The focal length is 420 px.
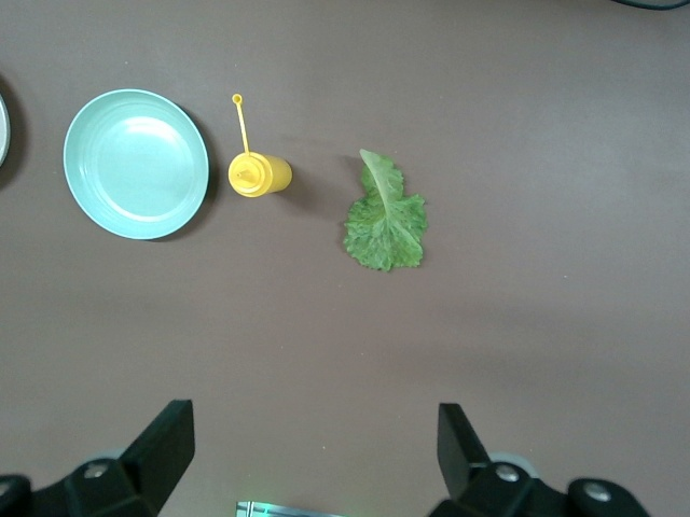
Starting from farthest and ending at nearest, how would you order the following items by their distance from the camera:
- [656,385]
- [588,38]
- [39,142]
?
[656,385] → [39,142] → [588,38]

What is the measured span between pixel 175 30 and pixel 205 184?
20.7 cm

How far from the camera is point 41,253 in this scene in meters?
0.612

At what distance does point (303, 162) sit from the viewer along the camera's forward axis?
0.576m

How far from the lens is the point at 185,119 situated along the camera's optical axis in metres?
0.547

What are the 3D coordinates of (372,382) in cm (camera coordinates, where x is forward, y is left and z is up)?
(63.4, -3.8, -18.7)

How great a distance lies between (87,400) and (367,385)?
442 millimetres

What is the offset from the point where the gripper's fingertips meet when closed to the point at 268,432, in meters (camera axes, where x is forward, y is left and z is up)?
(0.492, 0.113, -0.212)

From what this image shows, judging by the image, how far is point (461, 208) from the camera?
1.907 feet

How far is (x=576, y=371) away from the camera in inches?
24.46

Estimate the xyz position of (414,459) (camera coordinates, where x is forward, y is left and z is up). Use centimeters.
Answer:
(65.7, -10.6, -31.5)

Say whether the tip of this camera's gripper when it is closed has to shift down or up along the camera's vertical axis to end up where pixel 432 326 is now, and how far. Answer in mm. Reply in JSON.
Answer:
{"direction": "down", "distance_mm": 38}

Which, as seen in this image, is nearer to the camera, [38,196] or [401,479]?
[38,196]

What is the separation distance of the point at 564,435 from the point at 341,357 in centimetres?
36.9

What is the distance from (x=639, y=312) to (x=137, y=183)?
0.744m

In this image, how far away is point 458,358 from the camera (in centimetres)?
62.3

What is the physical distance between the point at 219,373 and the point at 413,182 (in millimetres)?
407

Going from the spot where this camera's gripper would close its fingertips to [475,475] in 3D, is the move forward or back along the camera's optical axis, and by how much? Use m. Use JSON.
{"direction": "back", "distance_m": 0.054}

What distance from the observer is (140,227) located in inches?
23.04

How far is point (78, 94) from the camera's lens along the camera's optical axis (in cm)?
56.8

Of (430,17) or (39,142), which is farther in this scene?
(39,142)

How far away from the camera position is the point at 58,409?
65.9 cm

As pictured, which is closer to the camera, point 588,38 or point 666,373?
point 588,38

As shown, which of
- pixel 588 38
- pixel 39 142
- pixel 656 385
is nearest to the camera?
pixel 588 38

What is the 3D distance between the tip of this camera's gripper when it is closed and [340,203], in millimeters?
444

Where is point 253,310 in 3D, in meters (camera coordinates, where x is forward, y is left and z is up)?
(0.619, 0.139, -0.075)

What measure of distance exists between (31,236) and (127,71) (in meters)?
0.281
